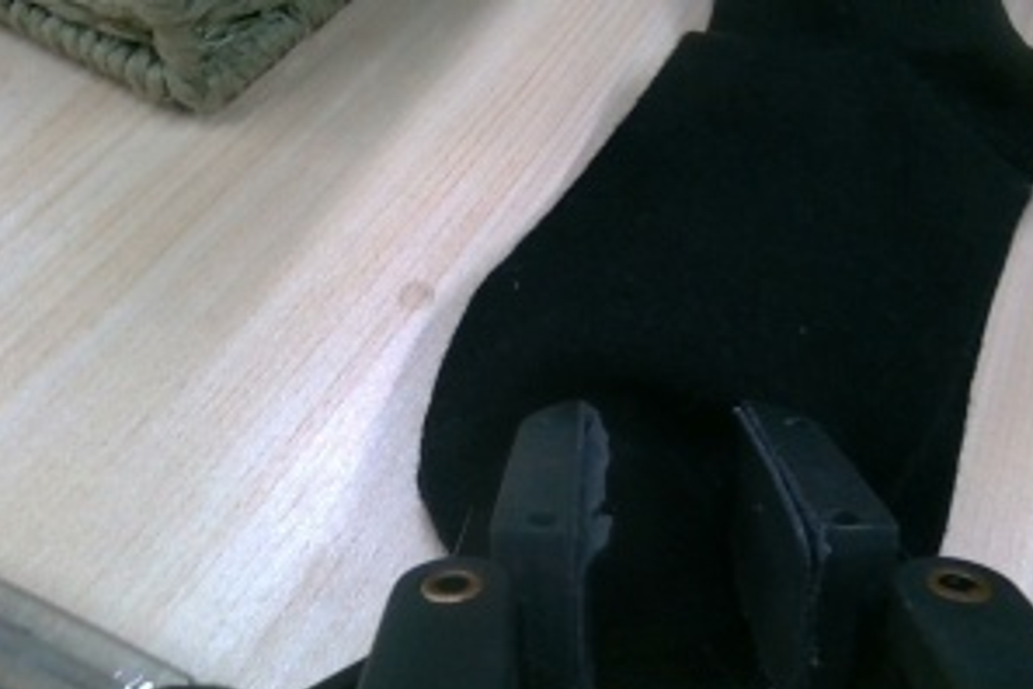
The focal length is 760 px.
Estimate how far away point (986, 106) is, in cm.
16.7
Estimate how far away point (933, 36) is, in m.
0.166
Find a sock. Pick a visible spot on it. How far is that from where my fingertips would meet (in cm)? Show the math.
Where the fingertips would meet: at (656, 468), depth ≈ 11.4 cm
Sock: at (763, 259), depth ≈ 11.6 cm
Ahead = object depth − fingertip depth = 11.6 − 11.4 = 0.2 cm
Right of the fingertips ≈ 1.7 cm
Down from the fingertips ≈ -3.2 cm
Straight-line distance = √(ahead² + right² + down²) = √(0.2² + 1.7² + (-3.2)²) = 3.6 cm
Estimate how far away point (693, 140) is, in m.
0.132
